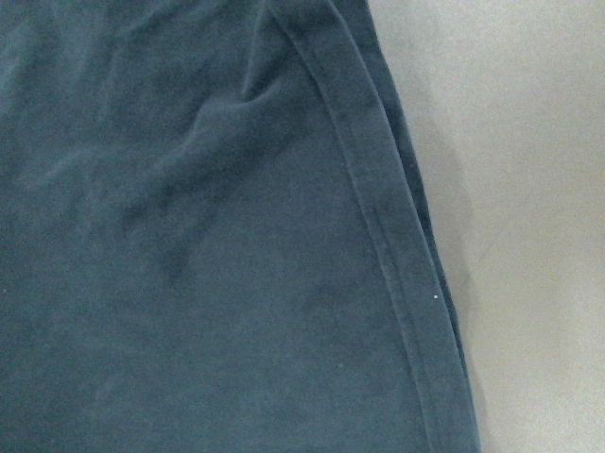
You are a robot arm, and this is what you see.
I'm checking: the surface at column 589, row 88 further than 8.8 cm from the camera? (Y/N)
Y.
How much is the distance from the surface at column 589, row 88 to the surface at column 393, row 313 (centimetres)? No need to be exact.
12
The surface at column 146, row 422 and the surface at column 503, row 137: which of them is farther from the lens?
surface at column 146, row 422
How far is the surface at column 155, row 60 away from the surface at column 146, row 422 (centimetres)? No need to be exact.
18
